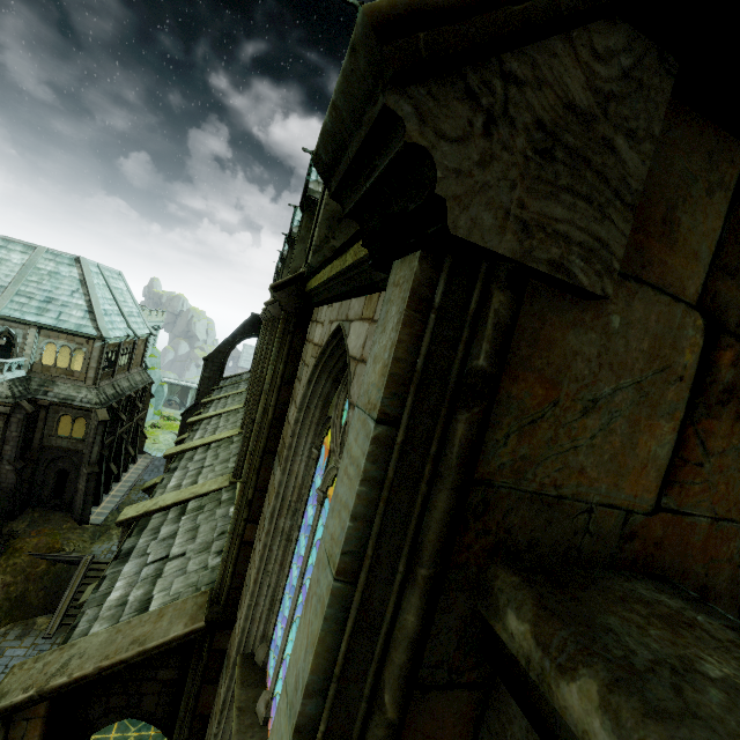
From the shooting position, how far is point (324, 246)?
6.36 meters

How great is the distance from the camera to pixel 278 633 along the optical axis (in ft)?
19.2

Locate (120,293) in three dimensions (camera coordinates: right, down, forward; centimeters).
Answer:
(-2557, -789, 3797)

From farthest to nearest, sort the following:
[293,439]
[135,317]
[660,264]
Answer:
[135,317] → [293,439] → [660,264]

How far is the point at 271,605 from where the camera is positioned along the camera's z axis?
5.88 metres

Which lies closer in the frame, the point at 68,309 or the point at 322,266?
the point at 322,266

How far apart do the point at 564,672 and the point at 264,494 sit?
6.80 metres

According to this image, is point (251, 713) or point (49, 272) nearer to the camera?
point (251, 713)

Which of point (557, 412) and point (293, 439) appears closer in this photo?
point (557, 412)

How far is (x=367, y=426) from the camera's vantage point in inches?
45.7

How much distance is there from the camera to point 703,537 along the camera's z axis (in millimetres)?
1437

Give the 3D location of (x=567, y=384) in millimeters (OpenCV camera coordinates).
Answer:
(614, 45, 1152)

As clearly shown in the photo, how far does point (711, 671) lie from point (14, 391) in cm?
3682

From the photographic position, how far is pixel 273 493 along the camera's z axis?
20.5ft

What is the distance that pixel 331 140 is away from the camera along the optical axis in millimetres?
1184

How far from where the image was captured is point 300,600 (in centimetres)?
491

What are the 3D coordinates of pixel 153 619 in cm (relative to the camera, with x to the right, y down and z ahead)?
(-412, 473, 703)

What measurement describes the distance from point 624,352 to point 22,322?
38445 millimetres

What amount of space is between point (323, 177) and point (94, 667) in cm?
873

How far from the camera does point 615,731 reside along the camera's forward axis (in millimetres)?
729

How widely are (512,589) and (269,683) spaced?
20.5ft

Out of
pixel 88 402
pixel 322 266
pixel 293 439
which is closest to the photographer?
pixel 322 266

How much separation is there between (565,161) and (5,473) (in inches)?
1505
